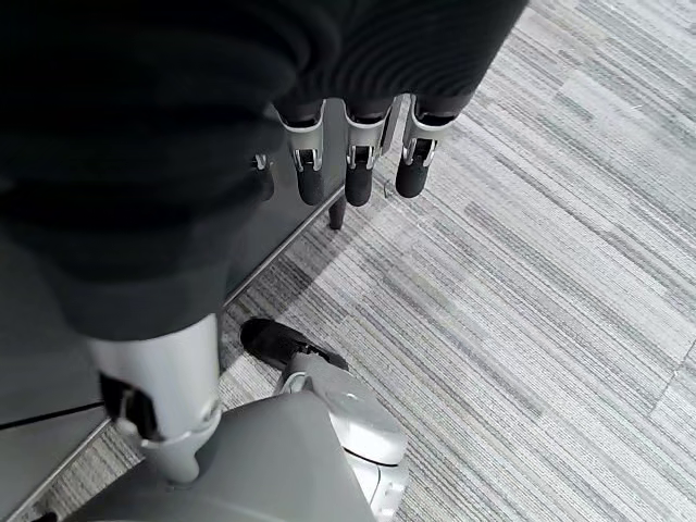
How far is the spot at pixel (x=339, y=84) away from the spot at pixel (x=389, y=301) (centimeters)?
Close to 54.1 centimeters.

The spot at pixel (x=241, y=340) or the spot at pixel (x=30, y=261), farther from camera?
The spot at pixel (x=241, y=340) is the more distant one.

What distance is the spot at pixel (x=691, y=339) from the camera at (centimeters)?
It's about 56.7 centimeters away.

